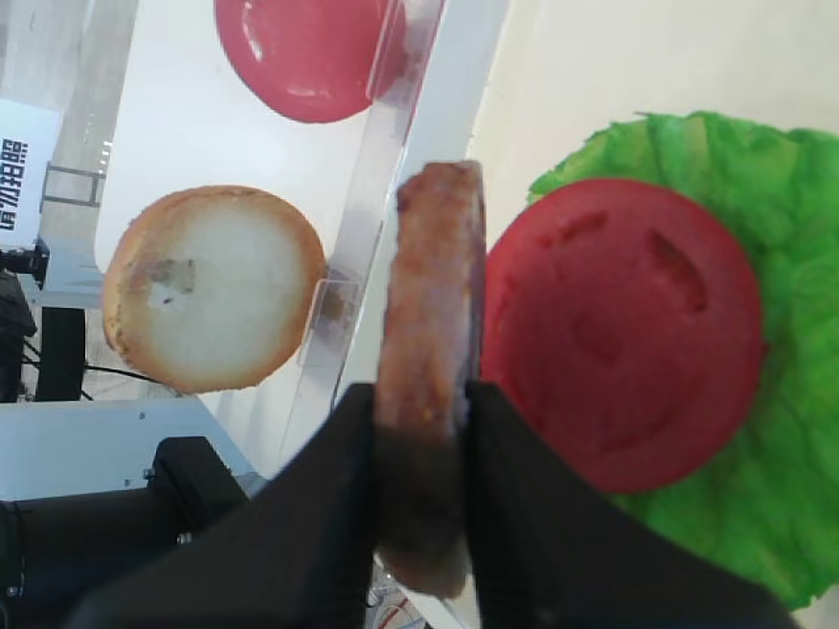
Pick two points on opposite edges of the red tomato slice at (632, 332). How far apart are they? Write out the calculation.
Real span ≈ 8.0 cm
Opposite edges: (519, 216), (733, 434)
Span in the image = √((733 − 519)² + (434 − 216)²) = 305 px
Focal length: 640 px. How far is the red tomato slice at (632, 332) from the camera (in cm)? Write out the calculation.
Depth = focal length × real span / span in the image = 640 × 8.0 / 305 = 16.8 cm
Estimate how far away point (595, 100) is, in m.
0.208
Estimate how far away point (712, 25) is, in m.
0.181
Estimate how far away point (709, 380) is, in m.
0.144
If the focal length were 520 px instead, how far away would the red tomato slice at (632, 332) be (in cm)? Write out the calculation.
Depth = focal length × real span / span in the image = 520 × 8.0 / 305 = 13.6 cm
